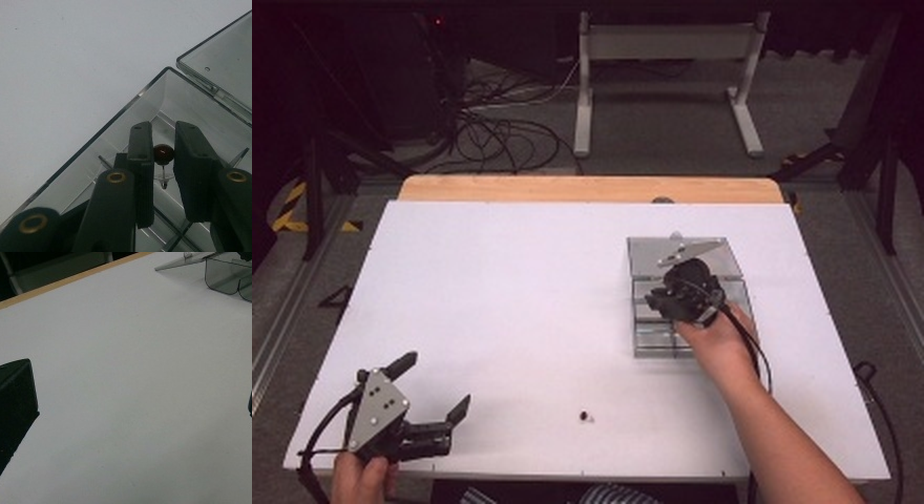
The distance of the box near (x=89, y=158) from the small dark red bead near (x=164, y=153) is about 6.8cm.
In the real scene, the surface at (x=196, y=145) and the surface at (x=226, y=172) are separated by 1.5cm, point to point.
The small dark red bead near (x=164, y=153) sits 9.6cm from the camera.
In the comparison between the surface at (x=232, y=118) and the surface at (x=133, y=82), the closer to the camera is the surface at (x=232, y=118).
Measured from the camera, the farther of the surface at (x=132, y=71) and the box near (x=89, y=158) is the surface at (x=132, y=71).
The depth of the surface at (x=226, y=172) is 6.9cm.
From where the picture was taken, the surface at (x=159, y=116) is about 16.0cm away.
Measured from the camera, the surface at (x=196, y=145) is 8.1cm away.
